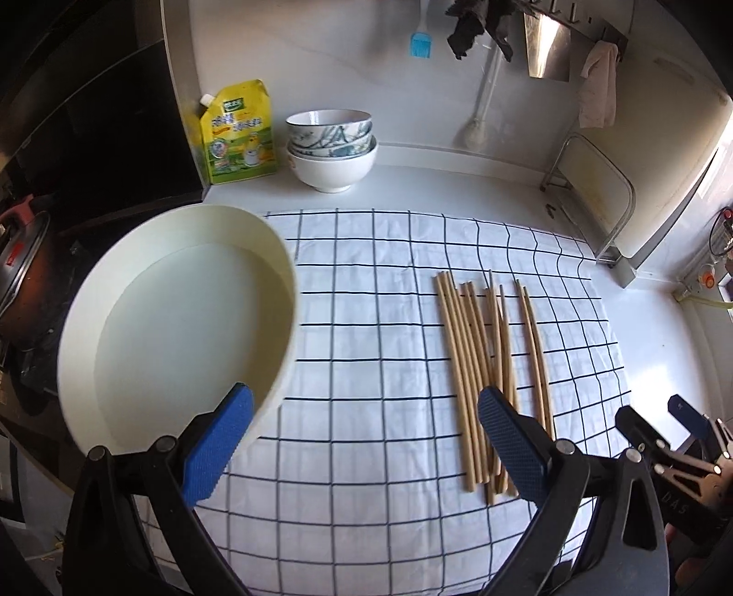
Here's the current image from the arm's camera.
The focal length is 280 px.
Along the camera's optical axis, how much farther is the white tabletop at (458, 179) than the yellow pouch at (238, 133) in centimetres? With the yellow pouch at (238, 133) set to zero depth, the white tabletop at (458, 179) sits at 9.3cm.
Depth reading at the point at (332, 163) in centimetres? Measured from the camera, the point at (332, 163) is 32.8cm away.
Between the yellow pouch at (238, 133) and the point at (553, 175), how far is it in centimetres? The Euclidean distance from the point at (553, 175) to the yellow pouch at (238, 133) measures 61.8cm.
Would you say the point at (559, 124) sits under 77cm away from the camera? Yep.
